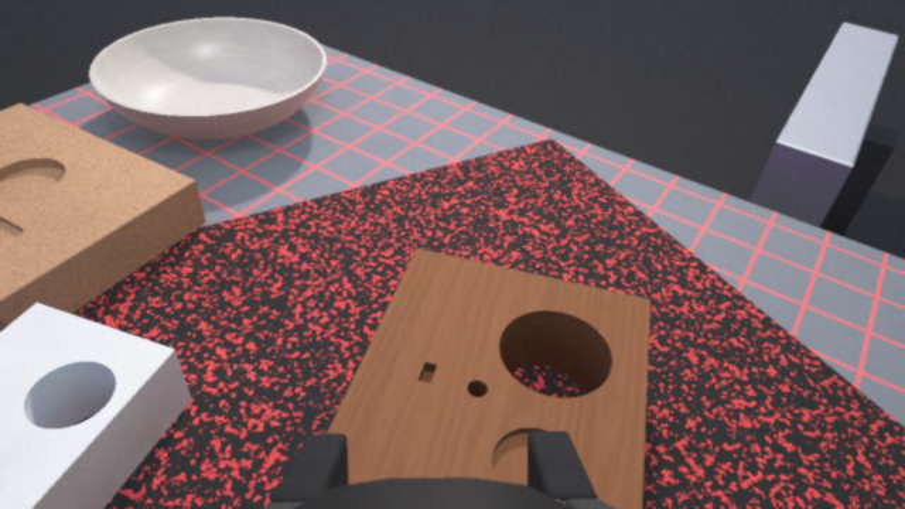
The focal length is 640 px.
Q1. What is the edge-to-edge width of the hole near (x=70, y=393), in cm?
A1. 3.5 centimetres

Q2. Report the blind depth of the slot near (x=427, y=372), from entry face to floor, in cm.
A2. 0.6 centimetres

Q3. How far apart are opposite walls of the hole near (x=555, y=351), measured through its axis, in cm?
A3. 5.3 centimetres

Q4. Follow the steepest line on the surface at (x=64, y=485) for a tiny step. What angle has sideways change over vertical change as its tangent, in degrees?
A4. 1 deg

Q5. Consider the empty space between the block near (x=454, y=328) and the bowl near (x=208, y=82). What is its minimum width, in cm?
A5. 18.7 centimetres

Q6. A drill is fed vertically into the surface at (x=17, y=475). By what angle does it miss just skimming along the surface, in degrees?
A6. 90 deg

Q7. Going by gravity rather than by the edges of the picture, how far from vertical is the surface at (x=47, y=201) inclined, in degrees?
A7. 90 deg

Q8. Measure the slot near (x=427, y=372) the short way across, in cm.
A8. 0.6 centimetres

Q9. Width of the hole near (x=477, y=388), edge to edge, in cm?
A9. 0.9 centimetres

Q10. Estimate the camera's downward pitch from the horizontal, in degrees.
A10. 41 deg

